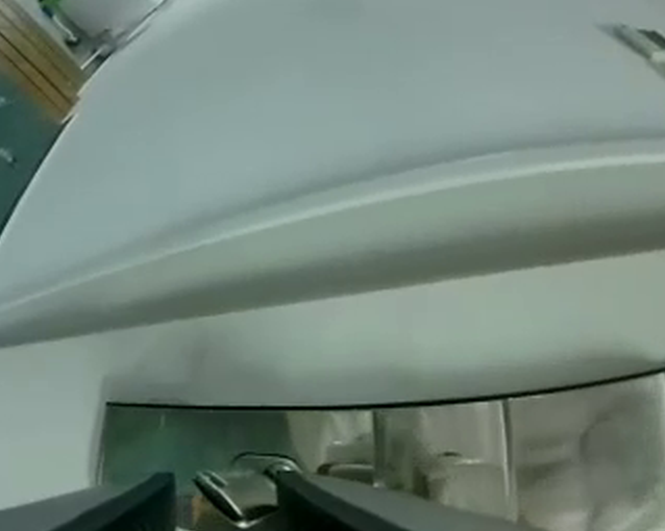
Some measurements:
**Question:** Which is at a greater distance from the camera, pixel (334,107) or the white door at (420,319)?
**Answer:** pixel (334,107)

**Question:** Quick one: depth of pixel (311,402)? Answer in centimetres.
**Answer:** approx. 15.7 centimetres

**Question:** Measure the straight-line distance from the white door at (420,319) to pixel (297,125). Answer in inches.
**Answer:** approx. 11.5 inches

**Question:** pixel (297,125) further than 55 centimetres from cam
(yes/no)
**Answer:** no

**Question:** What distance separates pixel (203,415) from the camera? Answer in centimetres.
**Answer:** approx. 15.6 centimetres

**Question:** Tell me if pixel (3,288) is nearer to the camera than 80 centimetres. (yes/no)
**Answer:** yes

